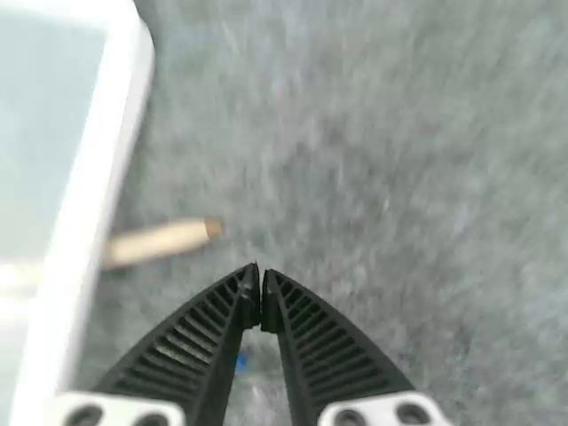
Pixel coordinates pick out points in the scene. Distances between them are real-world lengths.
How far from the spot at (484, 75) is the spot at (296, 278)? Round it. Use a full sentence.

The 3D distance between the spot at (296, 278) and the spot at (484, 75) comes to 5 inches.

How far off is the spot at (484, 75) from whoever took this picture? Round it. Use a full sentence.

The distance between the lens and the spot at (484, 75) is 7 inches.

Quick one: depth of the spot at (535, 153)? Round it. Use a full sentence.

From the viewpoint of this photo, the spot at (535, 153) is 6 inches away.

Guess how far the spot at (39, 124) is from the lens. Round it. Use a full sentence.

The distance between the lens and the spot at (39, 124) is 7 inches.

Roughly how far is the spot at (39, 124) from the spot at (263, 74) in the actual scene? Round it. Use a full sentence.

The actual distance between the spot at (39, 124) and the spot at (263, 74) is close to 4 inches.

